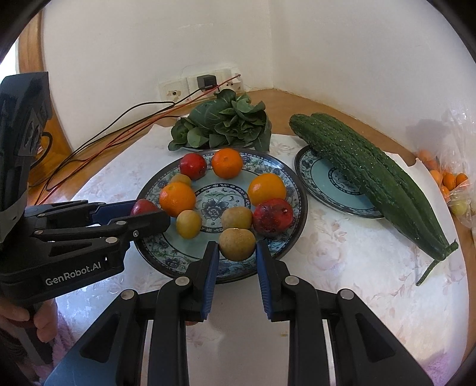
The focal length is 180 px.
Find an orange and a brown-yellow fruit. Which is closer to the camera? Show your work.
Orange: pixel (267, 186), depth ≈ 15.8 cm
Brown-yellow fruit: pixel (237, 243), depth ≈ 11.3 cm
Depths: 11.3 < 15.8
Closer to the camera: brown-yellow fruit
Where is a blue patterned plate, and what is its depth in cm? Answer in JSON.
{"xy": [321, 178], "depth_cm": 20.5}
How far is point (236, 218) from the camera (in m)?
0.145
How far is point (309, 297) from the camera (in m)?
0.066
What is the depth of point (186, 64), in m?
0.425
